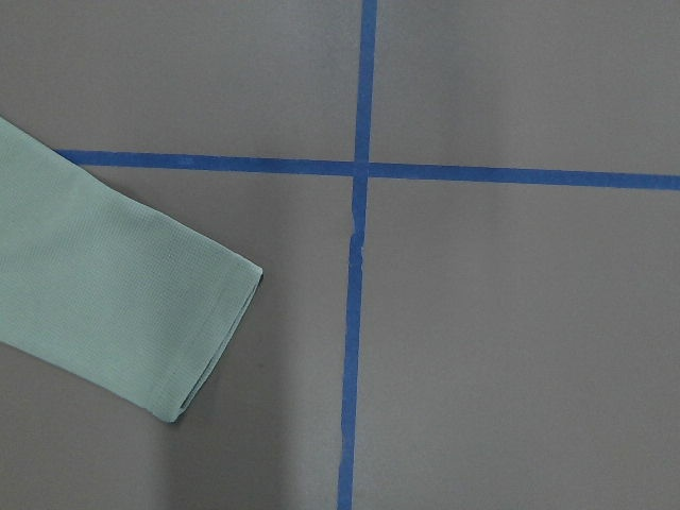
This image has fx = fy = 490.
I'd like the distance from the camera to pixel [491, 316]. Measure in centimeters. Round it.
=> About 33 centimeters.
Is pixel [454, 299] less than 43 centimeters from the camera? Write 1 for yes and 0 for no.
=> 1
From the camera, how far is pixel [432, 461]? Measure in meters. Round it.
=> About 0.34 meters.
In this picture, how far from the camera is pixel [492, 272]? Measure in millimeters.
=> About 334 millimeters.
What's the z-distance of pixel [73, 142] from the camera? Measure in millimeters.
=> About 337 millimeters.
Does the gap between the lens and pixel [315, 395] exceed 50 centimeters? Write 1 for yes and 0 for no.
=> 0
